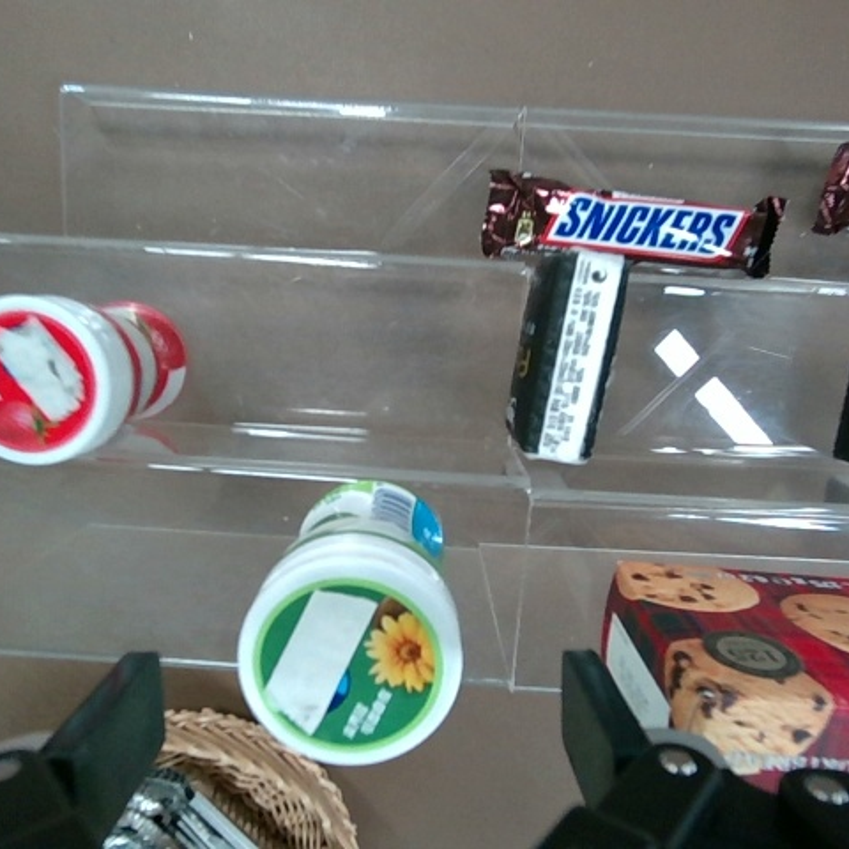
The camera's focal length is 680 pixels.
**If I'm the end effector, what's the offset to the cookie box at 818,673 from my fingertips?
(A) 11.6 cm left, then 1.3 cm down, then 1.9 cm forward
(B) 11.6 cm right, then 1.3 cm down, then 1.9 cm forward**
(B) 11.6 cm right, then 1.3 cm down, then 1.9 cm forward

